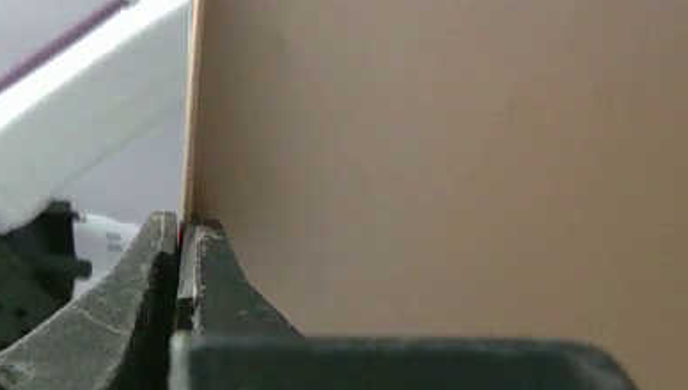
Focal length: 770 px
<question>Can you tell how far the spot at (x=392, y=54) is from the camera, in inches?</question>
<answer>6.1 inches.</answer>
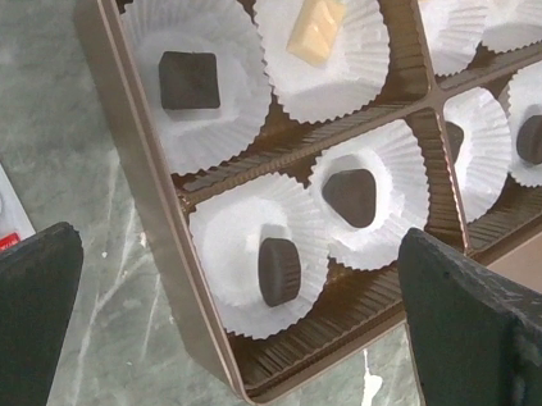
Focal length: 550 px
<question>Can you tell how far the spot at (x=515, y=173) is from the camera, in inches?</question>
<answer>15.0 inches.</answer>
